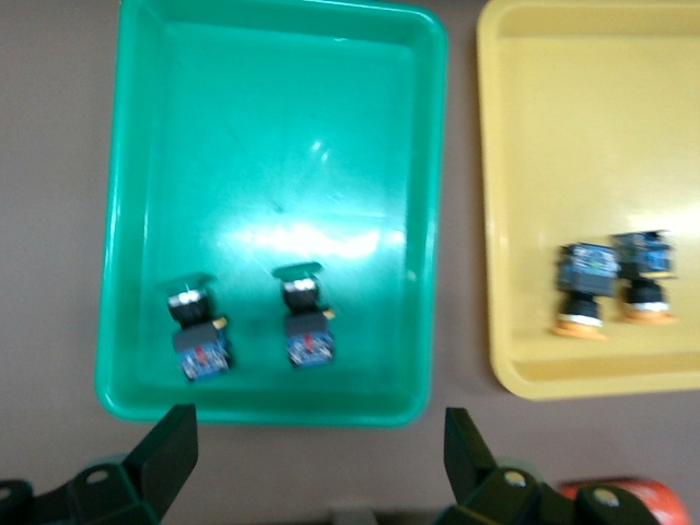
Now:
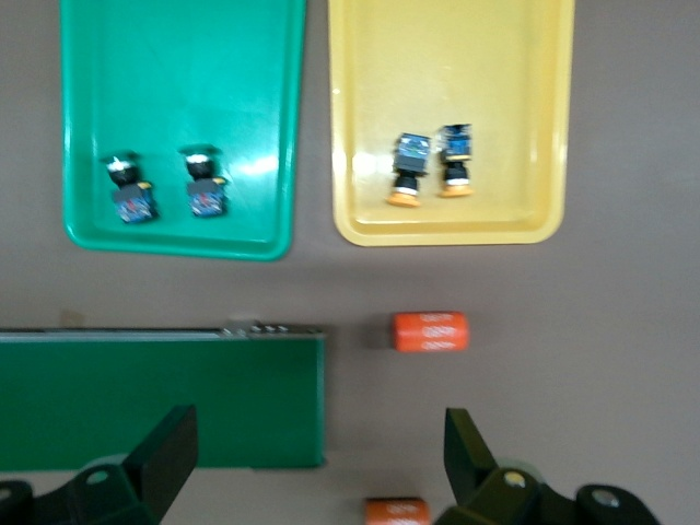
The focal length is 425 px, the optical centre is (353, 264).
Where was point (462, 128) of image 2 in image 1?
[659, 235]
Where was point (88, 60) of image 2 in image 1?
[145, 151]
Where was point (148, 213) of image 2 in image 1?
[224, 365]
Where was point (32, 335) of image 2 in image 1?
out of view
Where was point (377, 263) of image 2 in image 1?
[539, 416]
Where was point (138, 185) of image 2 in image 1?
[213, 324]
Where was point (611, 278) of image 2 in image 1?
out of view
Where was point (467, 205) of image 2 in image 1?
[652, 331]
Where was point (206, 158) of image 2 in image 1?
[312, 283]
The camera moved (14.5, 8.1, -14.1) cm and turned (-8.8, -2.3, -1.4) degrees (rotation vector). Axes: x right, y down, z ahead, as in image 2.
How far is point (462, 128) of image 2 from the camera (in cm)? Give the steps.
Same point in image 1: (659, 235)
Lens distortion: small
With the camera's turn undone = (659, 235) rotated by (8.8, 2.3, 1.4) degrees = (694, 174)
Parallax in x = 694 - 462 = 232 px
Pixels from centre = 694 - 353 = 341 px
Depth = (focal length * move right - pixels from centre * move ahead) / parallax = (425 * 14.5 - 341 * (-14.1)) / 232 = (6162.5 - (-4808.1)) / 232 = 10970.6 / 232 = 47.3 cm
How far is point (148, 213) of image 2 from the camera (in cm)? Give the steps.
Same point in image 1: (224, 365)
Lens distortion: small
With the camera's turn undone = (224, 365) rotated by (8.8, 2.3, 1.4) degrees = (244, 294)
Parallax in x = 244 - 148 = 96 px
Pixels from centre = 244 - 353 = -109 px
Depth = (focal length * move right - pixels from centre * move ahead) / parallax = (425 * 14.5 - (-109) * (-14.1)) / 96 = (6162.5 - 1536.9) / 96 = 4625.6 / 96 = 48.2 cm
